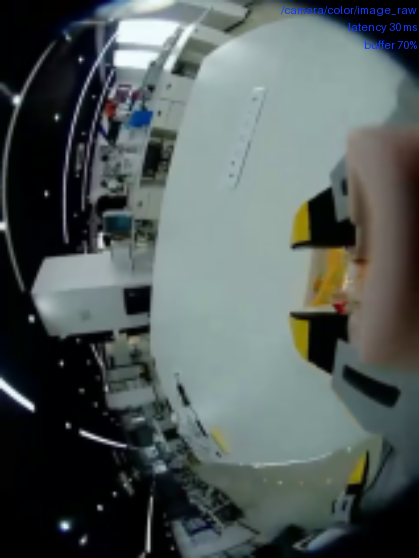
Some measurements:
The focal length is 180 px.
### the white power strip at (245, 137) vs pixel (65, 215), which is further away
pixel (65, 215)

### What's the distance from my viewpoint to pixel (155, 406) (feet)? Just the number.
19.3

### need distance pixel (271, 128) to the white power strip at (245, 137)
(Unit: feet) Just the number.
0.3

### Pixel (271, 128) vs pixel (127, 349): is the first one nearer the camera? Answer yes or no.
yes

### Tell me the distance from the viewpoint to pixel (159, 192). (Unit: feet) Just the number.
6.7

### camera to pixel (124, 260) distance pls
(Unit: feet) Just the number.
8.2

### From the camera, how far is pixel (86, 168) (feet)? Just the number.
15.6

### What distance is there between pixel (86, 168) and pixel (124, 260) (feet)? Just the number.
18.6

